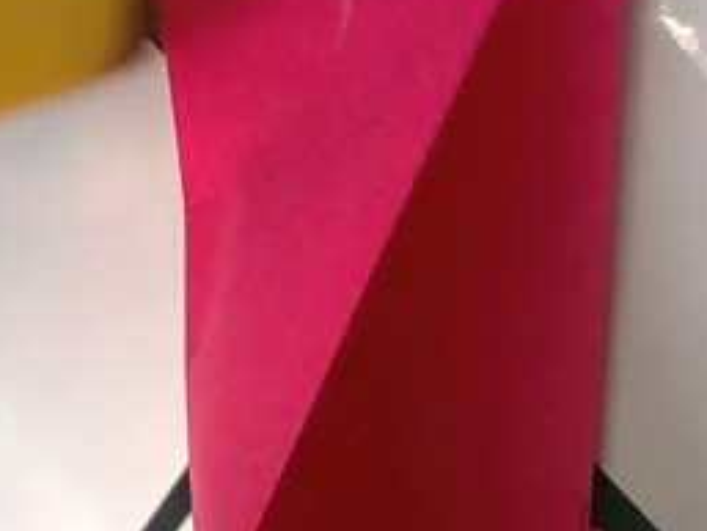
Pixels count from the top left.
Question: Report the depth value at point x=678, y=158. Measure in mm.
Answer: Looks like 88 millimetres.

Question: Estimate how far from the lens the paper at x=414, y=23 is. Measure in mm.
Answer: Around 94 millimetres.

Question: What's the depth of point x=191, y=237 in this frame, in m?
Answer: Estimated at 0.119 metres.

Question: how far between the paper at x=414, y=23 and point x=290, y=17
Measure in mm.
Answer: That's roughly 16 millimetres.

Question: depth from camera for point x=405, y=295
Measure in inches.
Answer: Depth: 3.7 inches.

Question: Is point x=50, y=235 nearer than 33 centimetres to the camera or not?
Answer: Yes.

